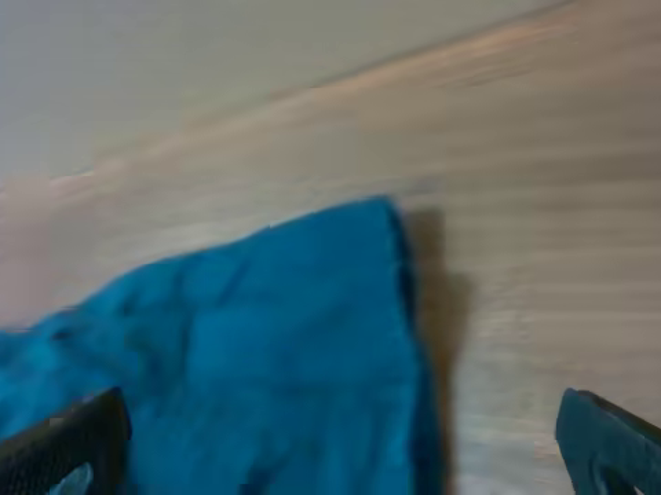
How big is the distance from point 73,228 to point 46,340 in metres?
0.137

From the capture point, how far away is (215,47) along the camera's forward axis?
0.974 feet

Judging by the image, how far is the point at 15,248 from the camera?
0.505m

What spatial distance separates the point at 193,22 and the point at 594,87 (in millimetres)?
232

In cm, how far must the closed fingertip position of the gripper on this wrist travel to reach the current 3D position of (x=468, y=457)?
11.2

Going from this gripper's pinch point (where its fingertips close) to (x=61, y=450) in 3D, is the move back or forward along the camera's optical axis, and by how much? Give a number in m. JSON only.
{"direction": "back", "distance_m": 0.021}

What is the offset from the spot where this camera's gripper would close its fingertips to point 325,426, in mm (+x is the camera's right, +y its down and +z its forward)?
(-7, 51, 118)

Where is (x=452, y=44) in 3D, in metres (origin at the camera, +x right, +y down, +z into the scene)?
(0.074, -0.122, 0.264)

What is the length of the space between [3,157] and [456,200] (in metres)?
0.499

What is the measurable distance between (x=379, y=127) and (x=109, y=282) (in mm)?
233

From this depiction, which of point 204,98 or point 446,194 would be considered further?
point 204,98

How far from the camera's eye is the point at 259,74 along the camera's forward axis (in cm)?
31.9

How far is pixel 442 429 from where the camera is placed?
0.621ft

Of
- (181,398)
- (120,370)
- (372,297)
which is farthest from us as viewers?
(120,370)

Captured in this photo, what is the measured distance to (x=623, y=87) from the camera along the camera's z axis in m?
0.198

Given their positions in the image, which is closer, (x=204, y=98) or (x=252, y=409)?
(x=252, y=409)

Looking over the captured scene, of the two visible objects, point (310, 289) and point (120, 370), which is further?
point (120, 370)

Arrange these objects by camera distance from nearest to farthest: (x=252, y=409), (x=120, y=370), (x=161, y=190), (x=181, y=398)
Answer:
1. (x=252, y=409)
2. (x=181, y=398)
3. (x=120, y=370)
4. (x=161, y=190)

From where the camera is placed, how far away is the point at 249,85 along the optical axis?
0.332 meters

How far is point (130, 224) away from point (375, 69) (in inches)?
9.61

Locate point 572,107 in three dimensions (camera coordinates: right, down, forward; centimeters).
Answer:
(11.7, -6.7, 20.8)

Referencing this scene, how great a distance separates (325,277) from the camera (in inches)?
9.45

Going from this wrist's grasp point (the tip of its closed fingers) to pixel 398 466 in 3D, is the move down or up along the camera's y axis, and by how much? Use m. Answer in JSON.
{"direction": "down", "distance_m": 0.058}

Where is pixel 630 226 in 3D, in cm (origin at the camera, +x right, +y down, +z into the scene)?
(12.3, -0.9, 17.6)

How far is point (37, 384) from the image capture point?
33.0 cm

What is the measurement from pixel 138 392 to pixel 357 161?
19.9 cm

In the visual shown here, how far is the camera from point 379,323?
8.39 inches
